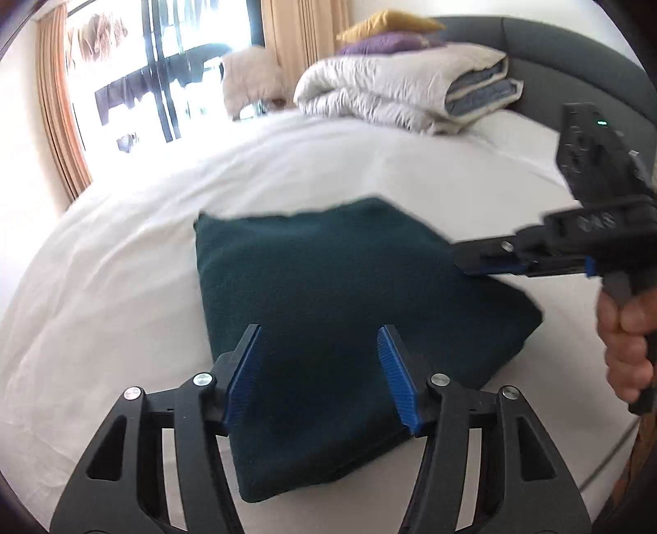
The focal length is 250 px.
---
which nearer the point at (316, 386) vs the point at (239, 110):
point at (316, 386)
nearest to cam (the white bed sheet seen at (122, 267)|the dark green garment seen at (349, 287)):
dark green garment
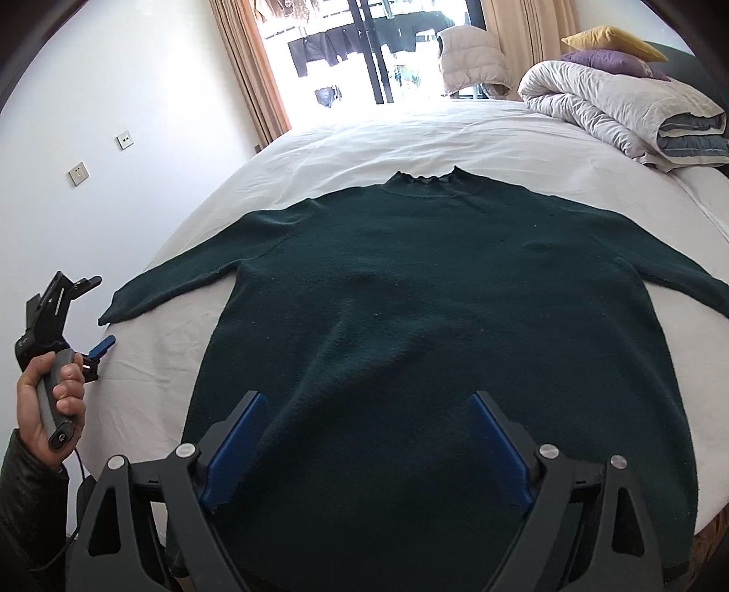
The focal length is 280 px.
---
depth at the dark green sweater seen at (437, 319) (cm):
22.7
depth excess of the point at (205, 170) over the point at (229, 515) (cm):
132.3
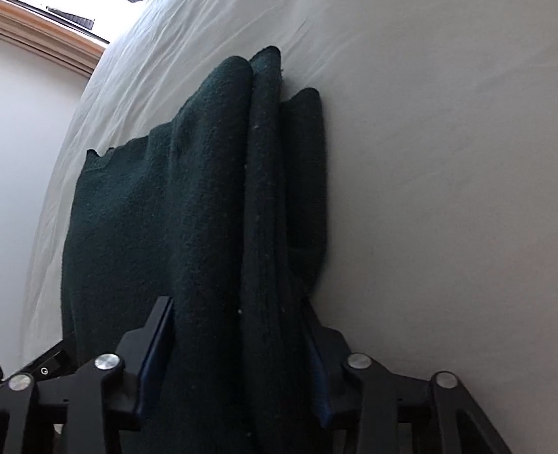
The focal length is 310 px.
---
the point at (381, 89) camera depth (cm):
13.8
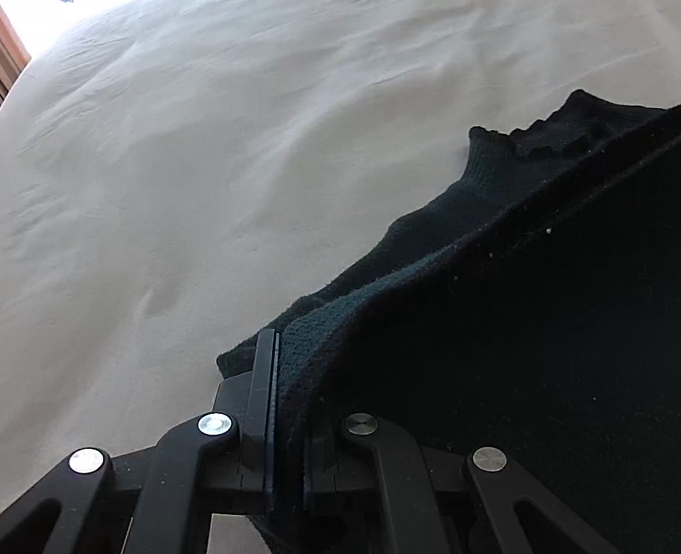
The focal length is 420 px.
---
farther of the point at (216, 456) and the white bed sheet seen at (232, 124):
white bed sheet seen at (232, 124)
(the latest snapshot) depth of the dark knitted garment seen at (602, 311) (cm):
19.3
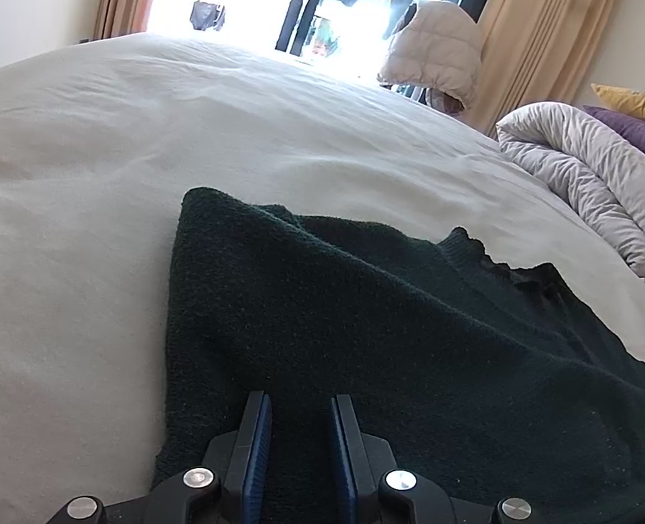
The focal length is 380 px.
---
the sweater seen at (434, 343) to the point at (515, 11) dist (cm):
256.1
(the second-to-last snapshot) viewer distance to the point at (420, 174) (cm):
27.2
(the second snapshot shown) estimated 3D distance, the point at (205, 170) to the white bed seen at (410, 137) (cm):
154.7
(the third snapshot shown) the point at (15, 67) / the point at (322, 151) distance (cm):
250.3
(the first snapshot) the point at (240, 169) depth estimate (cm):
62.4
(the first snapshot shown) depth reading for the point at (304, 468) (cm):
12.0
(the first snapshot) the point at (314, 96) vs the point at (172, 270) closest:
point at (172, 270)
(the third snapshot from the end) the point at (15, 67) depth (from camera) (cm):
138.7
